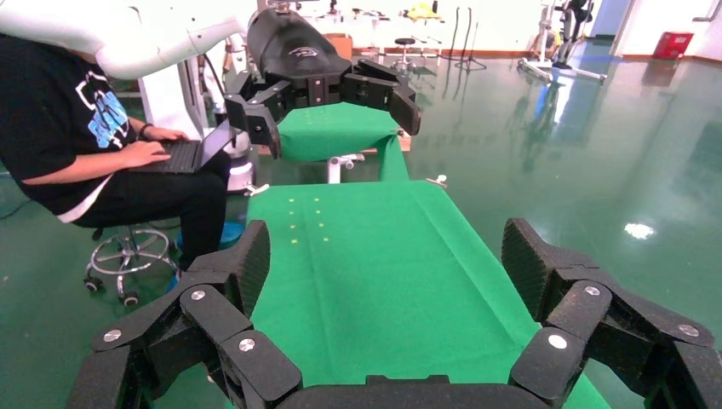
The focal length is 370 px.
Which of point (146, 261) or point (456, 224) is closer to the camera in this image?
point (456, 224)

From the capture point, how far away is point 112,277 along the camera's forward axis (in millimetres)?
1404

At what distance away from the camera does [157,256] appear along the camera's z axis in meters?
1.397

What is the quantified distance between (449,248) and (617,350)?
0.736 m

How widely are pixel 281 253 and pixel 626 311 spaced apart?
74.4 centimetres

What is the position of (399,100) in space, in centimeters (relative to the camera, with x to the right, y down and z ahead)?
(2.7, -8.1, 27.8)

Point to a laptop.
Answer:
(181, 158)

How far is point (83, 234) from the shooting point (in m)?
1.621

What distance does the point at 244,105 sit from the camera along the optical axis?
246mm

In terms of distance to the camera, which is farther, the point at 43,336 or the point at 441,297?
the point at 43,336

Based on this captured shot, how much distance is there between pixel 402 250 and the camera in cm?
81.7

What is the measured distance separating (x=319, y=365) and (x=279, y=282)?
0.660 ft

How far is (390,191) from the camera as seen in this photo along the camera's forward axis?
1021 mm

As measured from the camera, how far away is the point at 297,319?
651 millimetres

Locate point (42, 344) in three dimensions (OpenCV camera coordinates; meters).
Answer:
(-1.015, 0.429, 1.162)

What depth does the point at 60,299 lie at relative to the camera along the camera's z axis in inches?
51.67

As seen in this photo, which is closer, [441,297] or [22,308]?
[441,297]

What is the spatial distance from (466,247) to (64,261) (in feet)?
5.190
